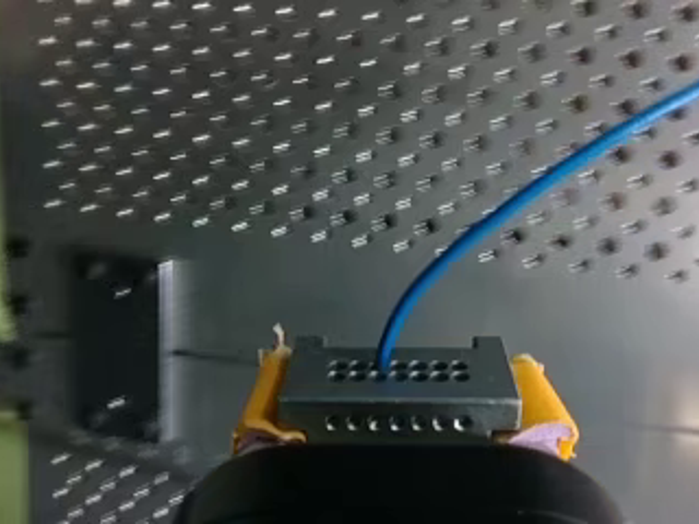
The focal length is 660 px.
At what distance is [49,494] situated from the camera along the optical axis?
0.37m

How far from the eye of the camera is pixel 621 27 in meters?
0.27

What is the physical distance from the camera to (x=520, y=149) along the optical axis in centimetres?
28.8

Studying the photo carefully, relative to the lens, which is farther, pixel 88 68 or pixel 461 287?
pixel 88 68

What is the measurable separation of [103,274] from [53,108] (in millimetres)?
85

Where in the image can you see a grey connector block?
(400, 396)

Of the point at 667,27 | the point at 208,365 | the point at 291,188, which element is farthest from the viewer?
the point at 208,365

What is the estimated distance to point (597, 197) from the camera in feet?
0.93

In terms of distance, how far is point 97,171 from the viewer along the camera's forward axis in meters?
0.34

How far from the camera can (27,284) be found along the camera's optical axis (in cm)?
35.4

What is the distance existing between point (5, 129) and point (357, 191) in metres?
0.18

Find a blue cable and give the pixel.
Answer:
[579, 164]

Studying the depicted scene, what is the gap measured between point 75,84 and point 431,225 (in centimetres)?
18.6

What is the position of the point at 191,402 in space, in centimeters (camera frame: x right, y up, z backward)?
(-8.2, -7.3, -34.4)

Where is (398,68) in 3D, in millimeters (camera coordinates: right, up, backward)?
(22, 86, -295)

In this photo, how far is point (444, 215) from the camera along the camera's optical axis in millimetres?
300

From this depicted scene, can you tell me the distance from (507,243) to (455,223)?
2.5 centimetres

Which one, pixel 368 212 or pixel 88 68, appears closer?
pixel 368 212

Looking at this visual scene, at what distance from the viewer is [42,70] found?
1.100ft
